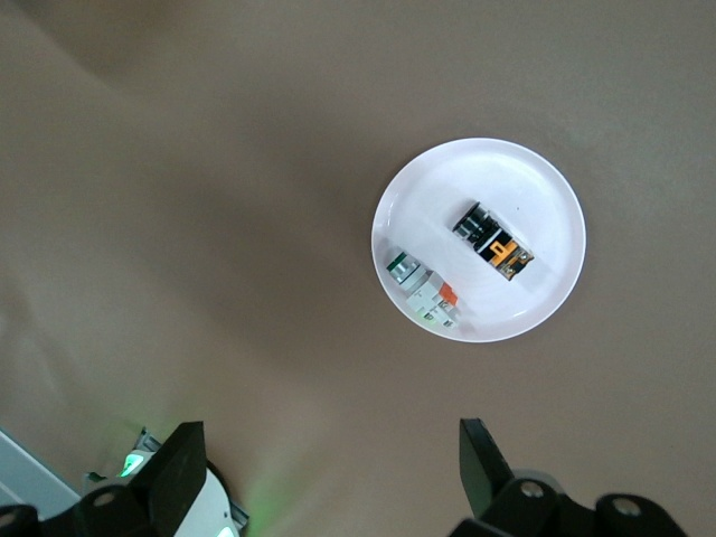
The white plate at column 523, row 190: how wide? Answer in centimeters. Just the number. 18.5
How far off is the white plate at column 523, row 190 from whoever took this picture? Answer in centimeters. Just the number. 37.4
